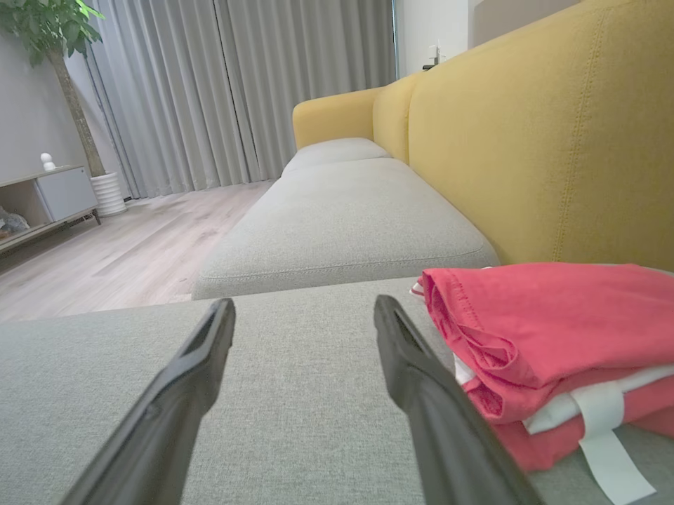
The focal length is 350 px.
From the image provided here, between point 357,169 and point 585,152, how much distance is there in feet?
2.720

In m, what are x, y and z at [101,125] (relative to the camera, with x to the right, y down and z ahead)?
(-2.380, -1.294, 3.338)

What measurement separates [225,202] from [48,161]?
4.484ft

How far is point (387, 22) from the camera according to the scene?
3224 mm

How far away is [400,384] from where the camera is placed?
0.084 m

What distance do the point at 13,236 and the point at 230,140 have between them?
2092mm

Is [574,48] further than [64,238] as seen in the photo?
No

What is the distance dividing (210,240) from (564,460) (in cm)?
192.0

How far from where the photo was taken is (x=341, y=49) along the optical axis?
3.283 metres

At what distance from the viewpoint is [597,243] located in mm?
531

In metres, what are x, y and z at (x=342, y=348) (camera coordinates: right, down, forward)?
(0.005, 0.082, 0.291)

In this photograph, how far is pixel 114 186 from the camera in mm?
2951

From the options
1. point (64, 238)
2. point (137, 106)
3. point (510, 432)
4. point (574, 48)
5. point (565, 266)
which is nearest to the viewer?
point (510, 432)

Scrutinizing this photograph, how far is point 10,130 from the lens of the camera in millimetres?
2293

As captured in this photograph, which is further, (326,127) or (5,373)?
(326,127)

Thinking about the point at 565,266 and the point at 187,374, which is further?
the point at 565,266

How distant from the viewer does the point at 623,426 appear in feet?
0.673

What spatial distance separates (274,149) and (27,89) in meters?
2.088

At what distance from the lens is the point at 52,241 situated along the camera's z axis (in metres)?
2.391

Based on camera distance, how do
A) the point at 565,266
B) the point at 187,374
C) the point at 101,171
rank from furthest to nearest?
1. the point at 101,171
2. the point at 565,266
3. the point at 187,374

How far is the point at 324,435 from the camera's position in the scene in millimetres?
209

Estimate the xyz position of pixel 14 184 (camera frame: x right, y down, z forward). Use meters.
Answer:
(-2.165, -0.473, 2.104)

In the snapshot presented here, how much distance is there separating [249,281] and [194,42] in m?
3.503
